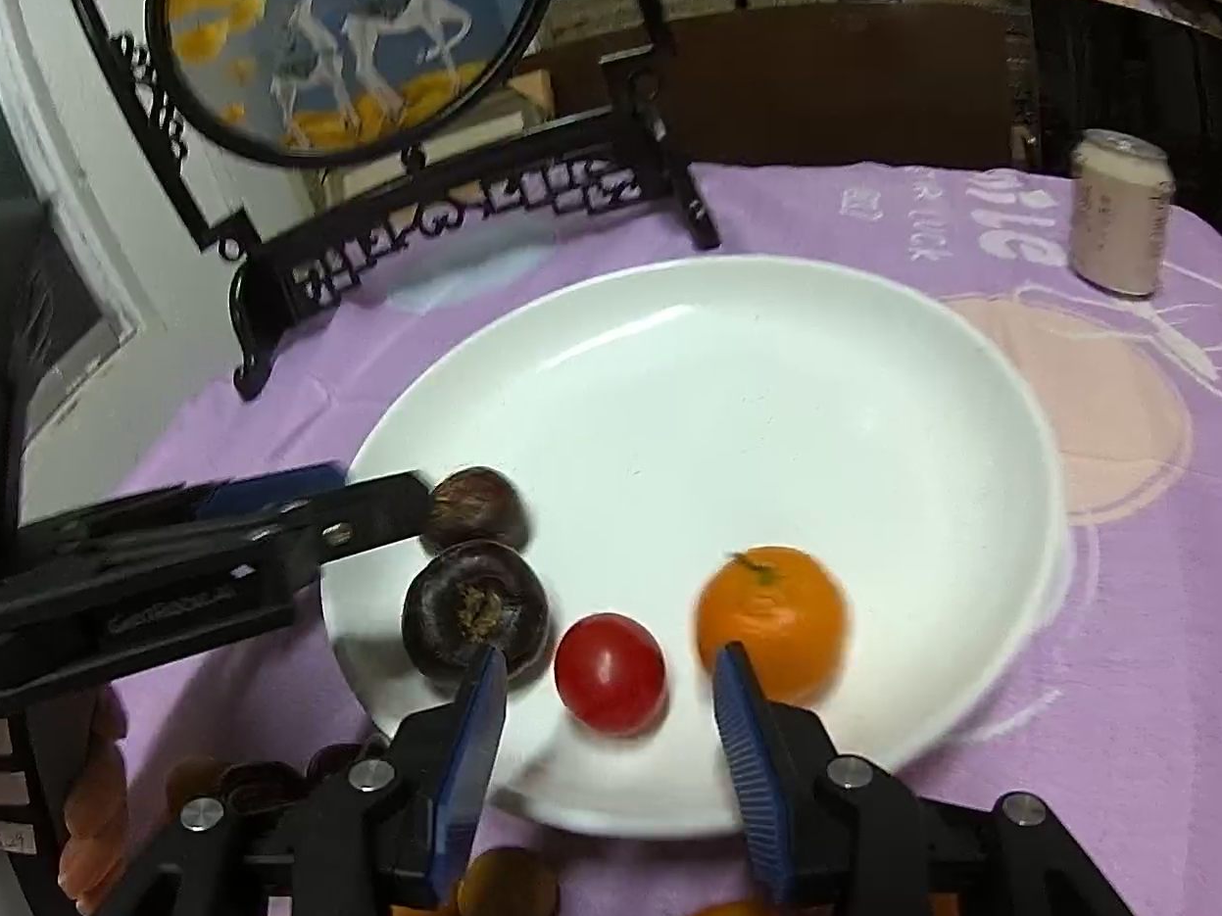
The Euclidean distance from the white oval plate at pixel 673,417 to the dark carved screen stand at pixel 598,162 measures 26.9 centimetres.
The red tomato at pixel 609,656 is approximately 2.9 centimetres in width.
The dark wrinkled fruit at pixel 477,595 appears at a camera distance of 16.9 centimetres.
